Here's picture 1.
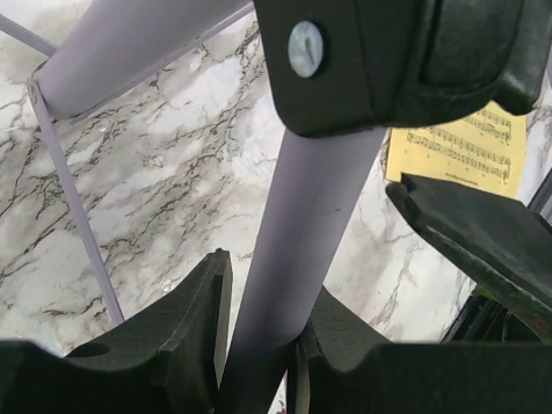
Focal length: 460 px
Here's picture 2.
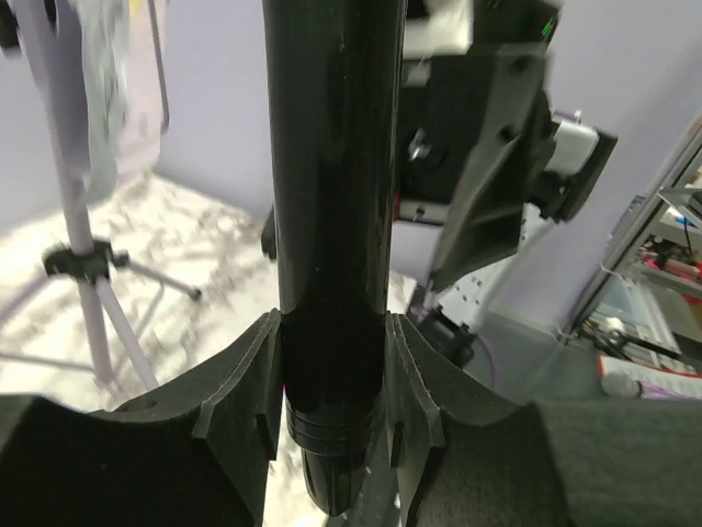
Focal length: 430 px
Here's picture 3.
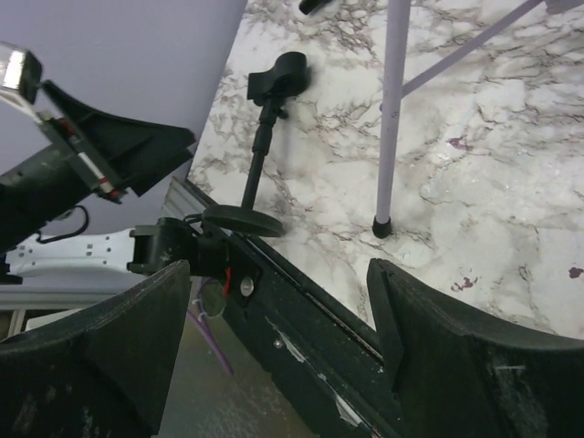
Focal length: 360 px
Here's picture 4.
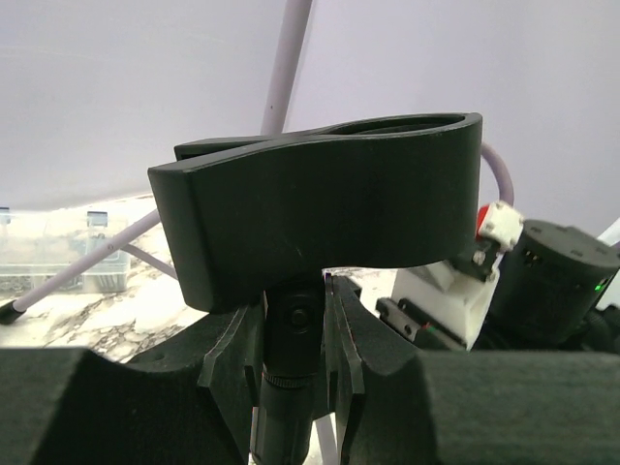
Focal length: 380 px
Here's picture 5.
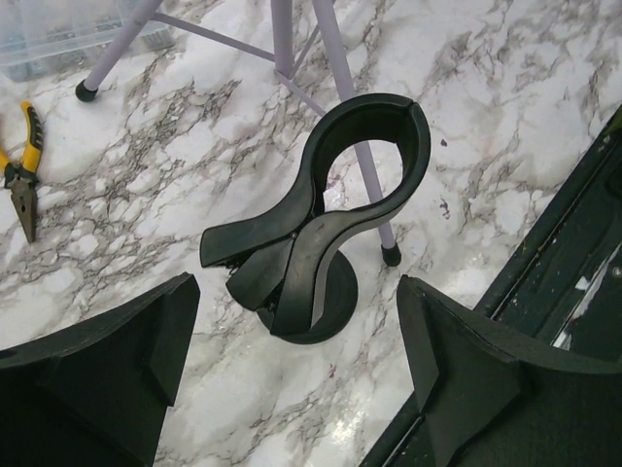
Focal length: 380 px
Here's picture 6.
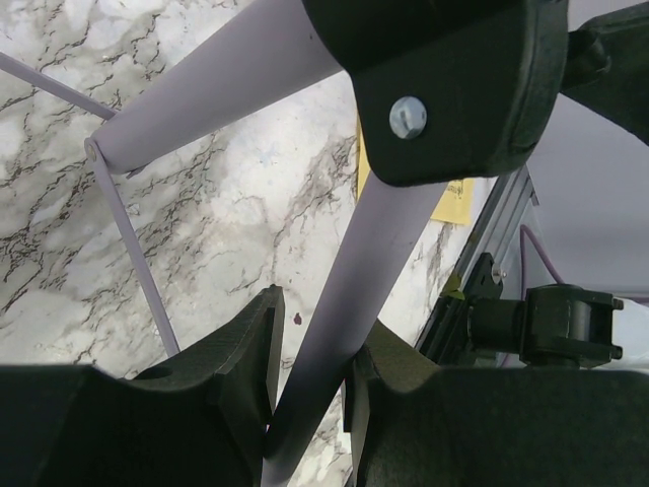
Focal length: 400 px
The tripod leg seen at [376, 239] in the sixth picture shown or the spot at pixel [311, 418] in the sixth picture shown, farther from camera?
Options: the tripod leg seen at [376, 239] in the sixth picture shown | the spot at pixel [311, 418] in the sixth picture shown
the spot at pixel [311, 418] in the sixth picture shown
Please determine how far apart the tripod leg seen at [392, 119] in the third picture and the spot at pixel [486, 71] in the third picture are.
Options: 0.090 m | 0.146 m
0.146 m
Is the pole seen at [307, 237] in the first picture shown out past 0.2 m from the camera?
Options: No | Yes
No
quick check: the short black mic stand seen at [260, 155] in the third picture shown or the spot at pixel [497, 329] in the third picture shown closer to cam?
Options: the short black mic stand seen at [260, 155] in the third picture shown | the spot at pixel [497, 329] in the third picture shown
the spot at pixel [497, 329] in the third picture shown
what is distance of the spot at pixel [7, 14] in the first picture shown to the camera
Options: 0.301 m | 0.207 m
0.207 m
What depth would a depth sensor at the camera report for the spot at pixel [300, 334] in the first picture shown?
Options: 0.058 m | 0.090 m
0.090 m
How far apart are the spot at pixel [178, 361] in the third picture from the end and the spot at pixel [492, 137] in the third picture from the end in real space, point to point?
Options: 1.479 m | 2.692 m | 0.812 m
0.812 m
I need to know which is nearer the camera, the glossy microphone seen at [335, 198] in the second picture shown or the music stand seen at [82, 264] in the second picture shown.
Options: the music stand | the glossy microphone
the glossy microphone
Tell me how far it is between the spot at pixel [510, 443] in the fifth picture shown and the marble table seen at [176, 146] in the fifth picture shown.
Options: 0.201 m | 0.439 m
0.439 m
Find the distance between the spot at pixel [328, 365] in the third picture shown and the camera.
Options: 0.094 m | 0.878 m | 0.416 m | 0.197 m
0.416 m
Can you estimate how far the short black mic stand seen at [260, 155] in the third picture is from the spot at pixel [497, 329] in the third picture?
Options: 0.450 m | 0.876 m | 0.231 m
0.450 m
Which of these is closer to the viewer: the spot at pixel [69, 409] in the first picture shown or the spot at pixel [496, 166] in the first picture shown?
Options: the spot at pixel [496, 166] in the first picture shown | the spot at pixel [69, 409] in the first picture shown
the spot at pixel [69, 409] in the first picture shown
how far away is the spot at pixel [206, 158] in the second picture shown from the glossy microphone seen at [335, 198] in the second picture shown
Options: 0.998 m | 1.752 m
0.998 m
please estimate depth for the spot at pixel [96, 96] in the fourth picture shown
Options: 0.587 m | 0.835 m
0.587 m
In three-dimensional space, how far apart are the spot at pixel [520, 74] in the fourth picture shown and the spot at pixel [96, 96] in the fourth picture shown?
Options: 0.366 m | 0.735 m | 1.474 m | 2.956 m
0.735 m
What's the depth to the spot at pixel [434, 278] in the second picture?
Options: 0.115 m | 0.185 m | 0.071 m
0.185 m
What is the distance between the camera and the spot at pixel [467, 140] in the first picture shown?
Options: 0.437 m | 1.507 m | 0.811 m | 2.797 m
0.437 m
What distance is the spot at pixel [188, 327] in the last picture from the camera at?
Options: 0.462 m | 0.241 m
0.241 m
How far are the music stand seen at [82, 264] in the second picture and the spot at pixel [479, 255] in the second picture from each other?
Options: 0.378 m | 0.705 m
0.378 m
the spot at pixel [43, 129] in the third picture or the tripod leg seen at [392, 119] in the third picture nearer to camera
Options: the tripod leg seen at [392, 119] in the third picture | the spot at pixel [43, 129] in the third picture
the tripod leg seen at [392, 119] in the third picture
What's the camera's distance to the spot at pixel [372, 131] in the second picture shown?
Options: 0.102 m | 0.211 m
0.102 m
